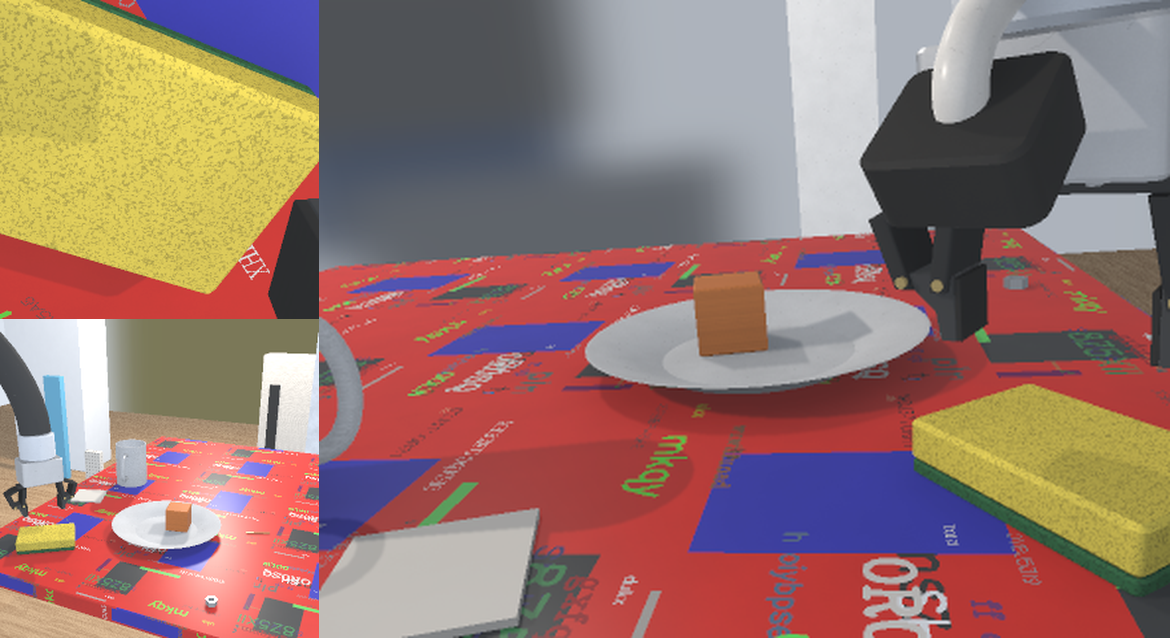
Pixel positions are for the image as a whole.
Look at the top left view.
<question>Less than 0.3 metres from the camera: is that where the surface at (101, 284) is?</question>
<answer>yes</answer>
<question>Checking: how far is the sponge near (91, 125) from my camera right now? Reply in plain English.</question>
<answer>Roughly 0.116 metres.</answer>
<question>What's the distance to the surface at (261, 105) from the camera position? Reply in plain English.</question>
<answer>It's 0.117 metres away.</answer>
<question>At what distance from the camera does the surface at (41, 195) appear? Reply in plain English.</question>
<answer>Somewhere near 0.127 metres.</answer>
<question>Say how far the sponge near (91, 125) is from the surface at (101, 284). Reply in plain English.</question>
<answer>Around 0.089 metres, point to point.</answer>
<question>Report the depth value at the surface at (119, 235). Reply in plain English.</question>
<answer>0.137 metres from the camera.</answer>
